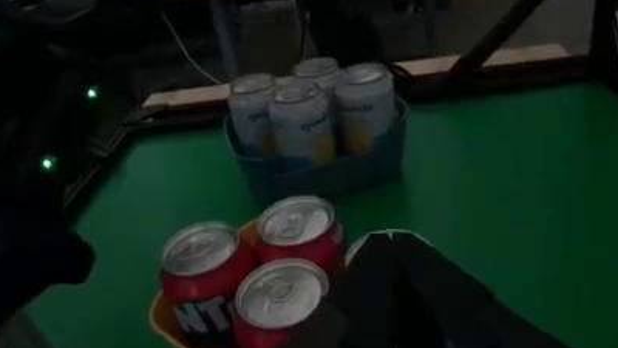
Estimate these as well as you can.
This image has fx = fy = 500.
Input: Kindly provide the distance between the surface at (391, 28) and the surface at (570, 143).
[A] 302.5 cm
[B] 650.1 cm
Output: [A] 302.5 cm
Input: Camera distance of the surface at (376, 150)?
[A] 122.5 cm
[B] 56.0 cm
Output: [B] 56.0 cm
Input: Which sits in front relative to the camera, the surface at (351, 180) or the surface at (285, 40)?
[A] the surface at (351, 180)
[B] the surface at (285, 40)
Output: [A] the surface at (351, 180)
Input: the depth at the surface at (141, 237)?
[A] 58.7 cm
[B] 231.1 cm
[C] 116.5 cm
[D] 29.6 cm
Output: [A] 58.7 cm
Input: Compute the norm of the vector from the surface at (351, 180) to the surface at (376, 150).
[A] 2.2 cm
[B] 6.4 cm
[C] 4.4 cm
[D] 3.1 cm
Output: [C] 4.4 cm
Input: Which is further off, the surface at (570, 143) or the surface at (98, 180)?
[A] the surface at (98, 180)
[B] the surface at (570, 143)
Output: [A] the surface at (98, 180)
Input: How far is the surface at (391, 28) from me, looking through this camera?
[A] 768.3 cm
[B] 514.5 cm
[C] 344.5 cm
Output: [C] 344.5 cm
